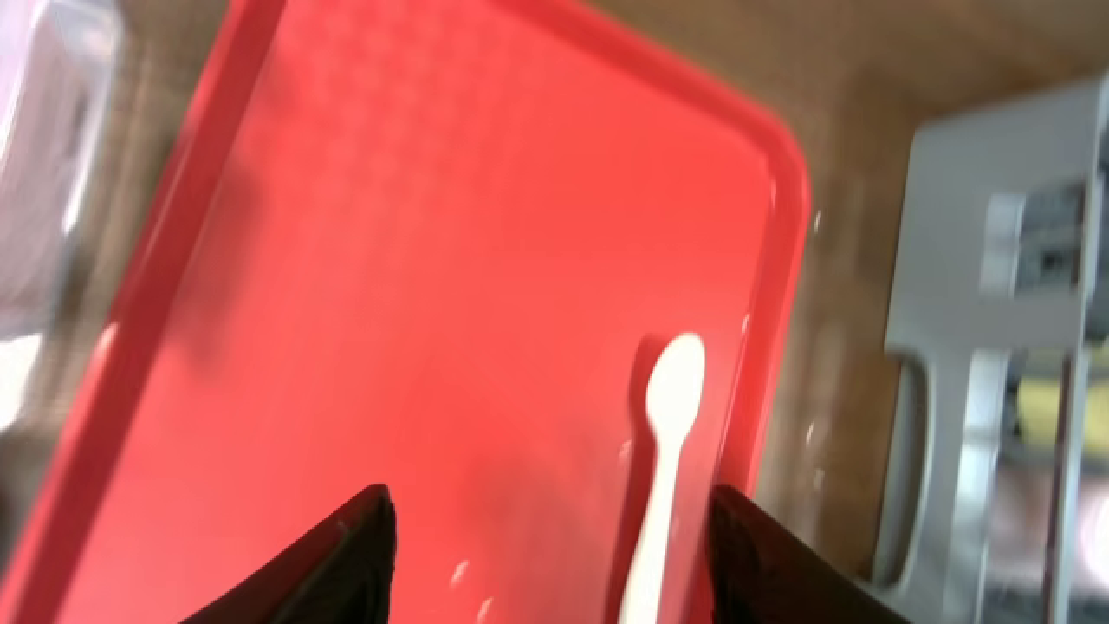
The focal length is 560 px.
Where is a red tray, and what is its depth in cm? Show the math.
Location: (475, 198)
Edges: (114, 310), (786, 313)
Apparent size = sqrt((786 - 114)**2 + (313 - 310)**2) = 672 px
Real size ~ 32.5 cm
Distance from the camera = focal length * real size / apparent size = 560 * 32.5 / 672 = 27.1 cm
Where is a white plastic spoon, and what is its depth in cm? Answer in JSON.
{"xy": [676, 382], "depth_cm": 28.9}
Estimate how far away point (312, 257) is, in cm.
23.6
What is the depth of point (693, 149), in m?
0.31
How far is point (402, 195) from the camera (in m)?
0.25
